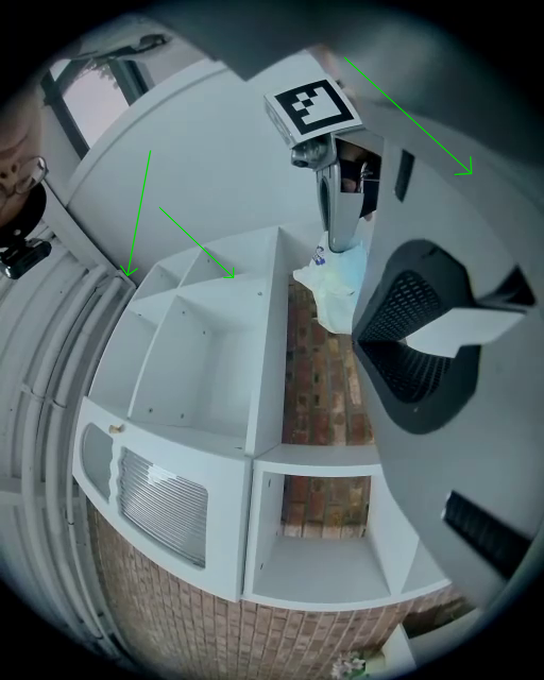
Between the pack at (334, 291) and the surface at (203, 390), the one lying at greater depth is the surface at (203, 390).
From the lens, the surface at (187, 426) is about 457 mm away.
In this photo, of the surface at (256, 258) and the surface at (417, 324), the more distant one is the surface at (256, 258).
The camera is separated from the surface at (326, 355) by 580 mm.
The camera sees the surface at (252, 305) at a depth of 498 mm.
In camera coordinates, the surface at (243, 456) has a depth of 207 mm.
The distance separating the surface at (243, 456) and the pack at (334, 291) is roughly 265 mm.
